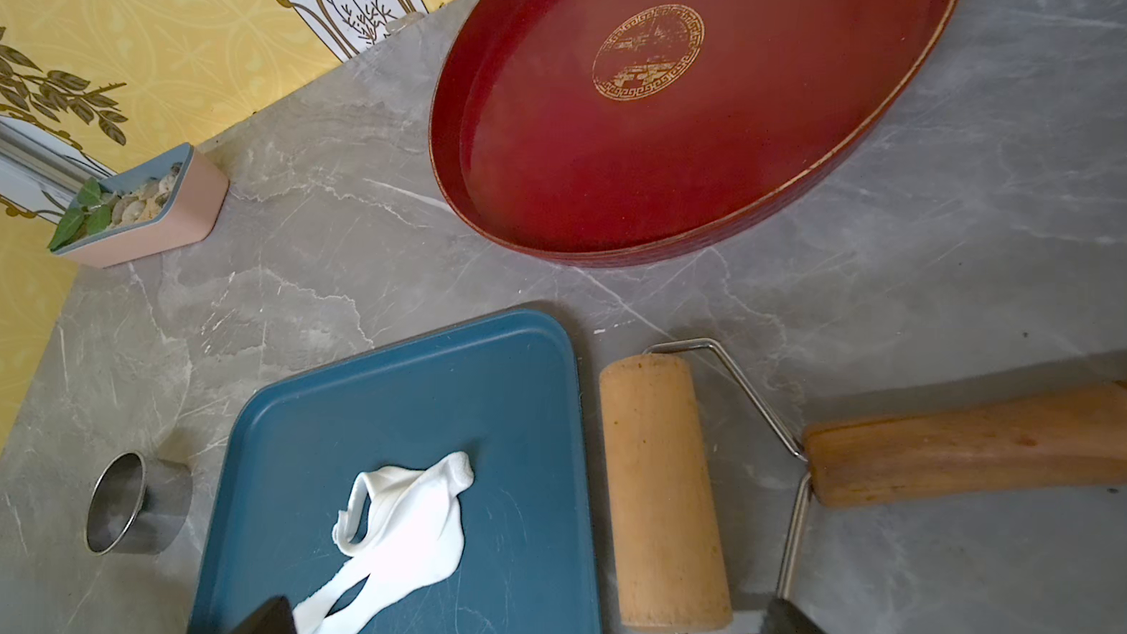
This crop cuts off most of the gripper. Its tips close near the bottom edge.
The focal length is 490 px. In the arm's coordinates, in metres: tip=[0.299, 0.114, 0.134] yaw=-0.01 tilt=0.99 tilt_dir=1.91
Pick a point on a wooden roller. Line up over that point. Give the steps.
Wooden roller: pixel (678, 586)
Where the gripper would land: (641, 614)
Gap right in the picture: about 0.013 m
Gap up in the picture: about 0.009 m
Picture right, in the arm's axes = (cos(yaw), sin(yaw)) = (cos(-0.01), sin(-0.01)) = (1.000, -0.010)
Picture up, in the arm's axes = (-sin(yaw), cos(yaw)) = (0.010, 1.000)
Move = gap right * picture right + gap up * picture up = 0.013 * (1.000, -0.010) + 0.009 * (0.010, 1.000) = (0.013, 0.009) m
New position = tip + move = (0.299, 0.114) + (0.013, 0.009) = (0.312, 0.123) m
Length of the move = sqrt(0.013^2 + 0.009^2) = 0.016 m
Lined up to begin with (within 0.02 m)? 0.016 < 0.02, so yes
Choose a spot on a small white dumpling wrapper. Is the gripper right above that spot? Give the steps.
Small white dumpling wrapper: pixel (410, 550)
Where the gripper would land: (641, 614)
Gap right in the picture: about -0.124 m
Gap up in the picture: about 0.025 m
Picture right, in the arm's axes = (cos(yaw), sin(yaw)) = (cos(-0.01), sin(-0.01)) = (1.000, -0.010)
Picture up, in the arm's axes = (-sin(yaw), cos(yaw)) = (0.010, 1.000)
Move = gap right * picture right + gap up * picture up = -0.124 * (1.000, -0.010) + 0.025 * (0.010, 1.000) = (-0.124, 0.026) m
New position = tip + move = (0.299, 0.114) + (-0.124, 0.026) = (0.175, 0.140) m
Length of the move = sqrt((-0.124)^2 + 0.026^2) = 0.127 m
Lined up (within 0.02 m)? 0.127 >= 0.02, so no
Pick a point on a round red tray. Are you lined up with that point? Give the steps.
Round red tray: pixel (678, 59)
Where the gripper would land: (641, 614)
Gap right in the picture: about 0.042 m
Gap up in the picture: about 0.279 m
Picture right, in the arm's axes = (cos(yaw), sin(yaw)) = (cos(-0.01), sin(-0.01)) = (1.000, -0.010)
Picture up, in the arm's axes = (-sin(yaw), cos(yaw)) = (0.010, 1.000)
Move = gap right * picture right + gap up * picture up = 0.042 * (1.000, -0.010) + 0.279 * (0.010, 1.000) = (0.045, 0.279) m
New position = tip + move = (0.299, 0.114) + (0.045, 0.279) = (0.344, 0.393) m
Length of the move = sqrt(0.045^2 + 0.279^2) = 0.283 m
Lined up (within 0.02 m)? 0.283 >= 0.02, so no
